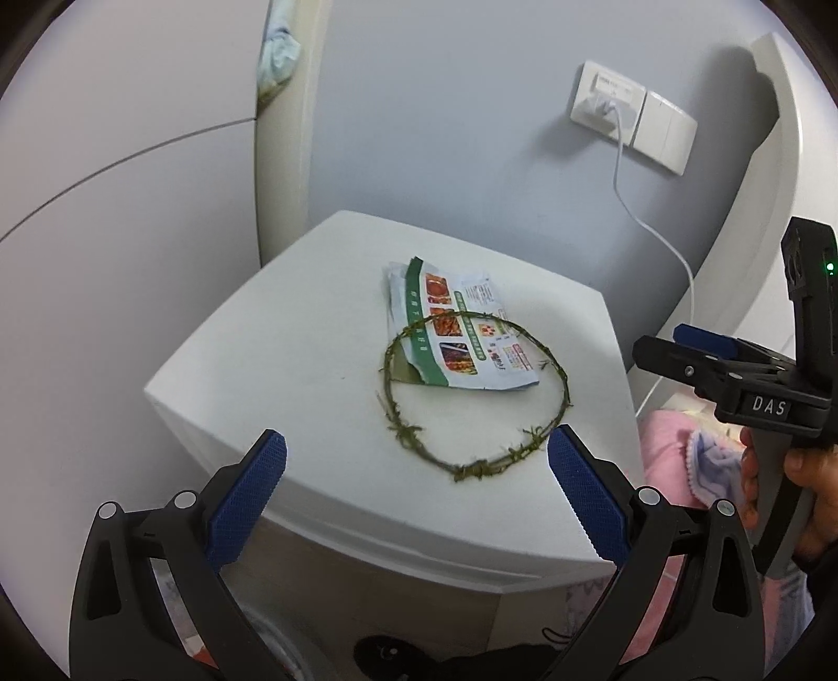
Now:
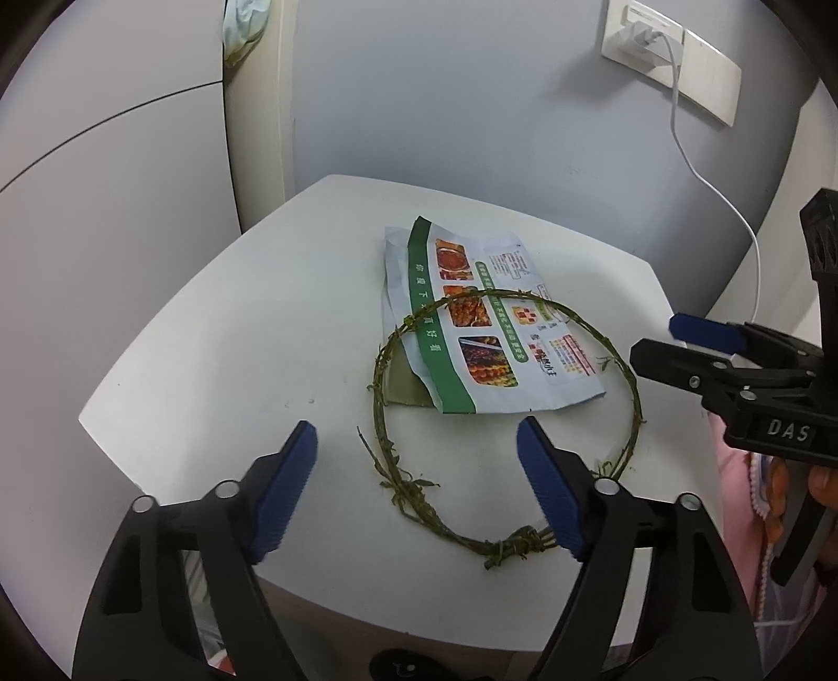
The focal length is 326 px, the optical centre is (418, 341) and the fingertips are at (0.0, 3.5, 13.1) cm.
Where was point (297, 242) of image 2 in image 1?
[322, 268]
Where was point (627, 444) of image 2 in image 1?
[555, 418]
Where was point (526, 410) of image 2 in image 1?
[481, 388]
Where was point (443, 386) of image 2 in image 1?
[428, 371]
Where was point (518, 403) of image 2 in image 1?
[477, 384]
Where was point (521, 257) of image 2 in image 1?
[488, 288]
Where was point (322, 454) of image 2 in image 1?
[349, 410]
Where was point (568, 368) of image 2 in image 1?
[513, 365]
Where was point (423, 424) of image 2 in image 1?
[415, 393]
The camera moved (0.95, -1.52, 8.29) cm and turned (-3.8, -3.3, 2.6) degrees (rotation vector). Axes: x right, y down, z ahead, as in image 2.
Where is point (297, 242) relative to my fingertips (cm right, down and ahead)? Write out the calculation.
Same point in image 1: (322, 268)
Lens distortion: too large to triangulate
Depth by eye ≈ 22.3 cm
Right of the camera ≈ -9.0 cm
Down from the camera ≈ -7.4 cm
Offset = (right, down, depth) - fingertips = (-9.0, -7.4, 22.3) - (0.0, 3.5, 13.1) = (-9.0, -10.9, 9.2) cm
Between the fingers? no
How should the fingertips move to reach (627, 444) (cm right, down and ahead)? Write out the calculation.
Same point in image 1: (555, 418)
Lens distortion: too large to triangulate
Depth by eye ≈ 13.6 cm
Right of the camera ≈ 10.7 cm
Down from the camera ≈ 5.3 cm
Offset = (right, down, depth) - fingertips = (10.7, 5.3, 13.6) - (0.0, 3.5, 13.1) = (10.7, 1.8, 0.5) cm
Between the fingers? no
